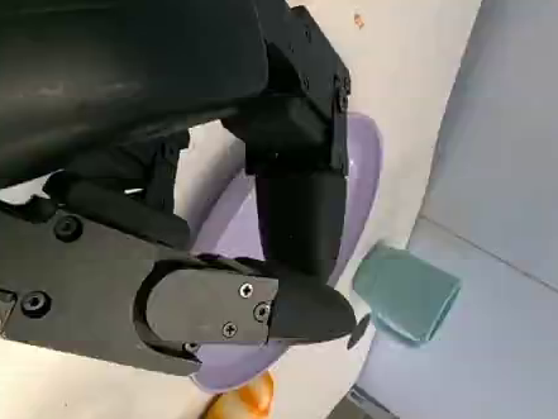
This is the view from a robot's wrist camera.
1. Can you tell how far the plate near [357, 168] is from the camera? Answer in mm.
358 mm
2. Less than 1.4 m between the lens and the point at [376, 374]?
Yes
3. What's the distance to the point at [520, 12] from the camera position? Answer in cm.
45.7 cm
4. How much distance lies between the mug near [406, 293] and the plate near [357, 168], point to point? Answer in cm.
19.6 cm
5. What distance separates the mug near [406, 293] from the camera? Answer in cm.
50.0 cm
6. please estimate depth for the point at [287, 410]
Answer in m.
0.578 m
